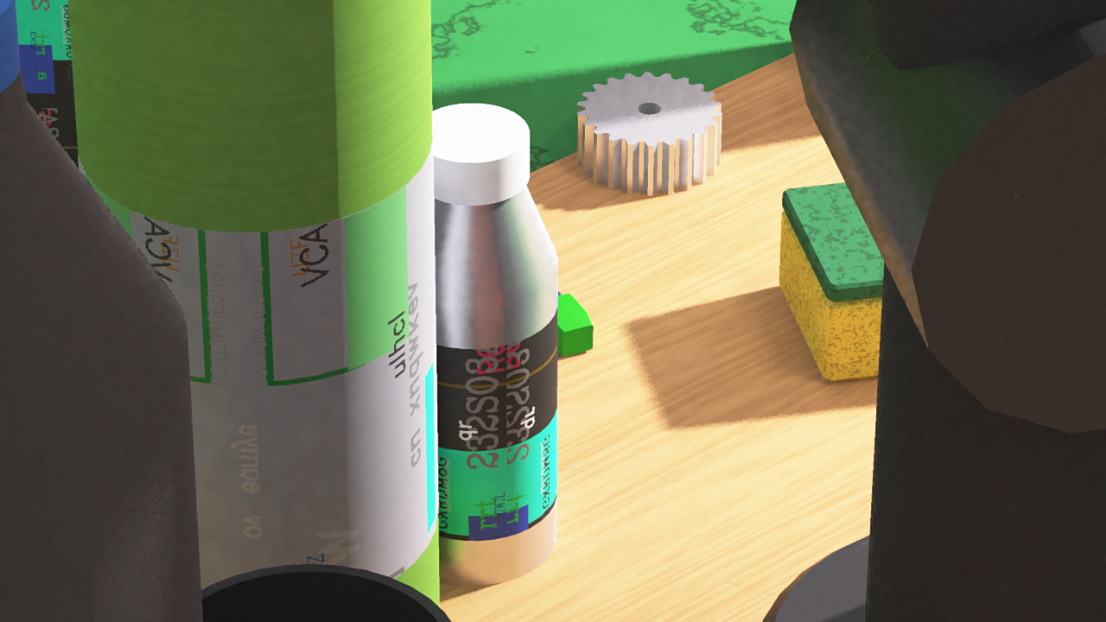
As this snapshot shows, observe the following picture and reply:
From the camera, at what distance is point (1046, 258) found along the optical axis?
0.951m

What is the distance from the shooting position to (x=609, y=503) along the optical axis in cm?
119.9

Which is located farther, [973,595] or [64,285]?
[973,595]

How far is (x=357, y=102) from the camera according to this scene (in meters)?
1.017

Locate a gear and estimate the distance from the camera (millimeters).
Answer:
(649, 134), 1331 millimeters

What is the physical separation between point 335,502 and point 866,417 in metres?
0.215

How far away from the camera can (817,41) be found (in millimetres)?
1014

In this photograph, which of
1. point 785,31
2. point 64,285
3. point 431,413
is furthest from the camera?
point 785,31

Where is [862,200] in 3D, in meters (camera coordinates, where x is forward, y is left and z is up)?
(0.994, -0.072, 0.026)

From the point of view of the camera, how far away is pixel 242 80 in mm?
1003

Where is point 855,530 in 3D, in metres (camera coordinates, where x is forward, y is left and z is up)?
(1.188, -0.084, -0.061)

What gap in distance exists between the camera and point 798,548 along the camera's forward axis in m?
1.181

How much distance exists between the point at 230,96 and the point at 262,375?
0.260 ft

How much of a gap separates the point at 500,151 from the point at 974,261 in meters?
0.194

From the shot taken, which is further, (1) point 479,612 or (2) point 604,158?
(2) point 604,158

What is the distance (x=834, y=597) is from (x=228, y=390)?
0.560ft

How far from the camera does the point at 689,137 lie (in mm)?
1329

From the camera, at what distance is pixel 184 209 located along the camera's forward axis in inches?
40.37
